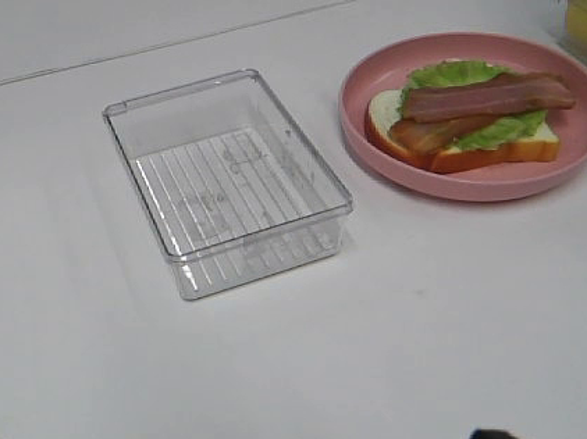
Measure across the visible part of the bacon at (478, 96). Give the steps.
Physical span ≈ 13.1 cm
Endpoints: (404, 105), (566, 87)
Span in the image = √((566 - 404)² + (105 - 87)²) = 163 px
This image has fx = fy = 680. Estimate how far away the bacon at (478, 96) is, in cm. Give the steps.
Distance from the camera = focal length · physical span / span in the image = 680 · 13.1 / 163 = 54.7 cm
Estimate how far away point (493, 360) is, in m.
0.429
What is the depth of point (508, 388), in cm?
41.5
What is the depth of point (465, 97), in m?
0.546
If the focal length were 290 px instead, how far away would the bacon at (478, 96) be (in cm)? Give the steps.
Distance from the camera = focal length · physical span / span in the image = 290 · 13.1 / 163 = 23.3 cm
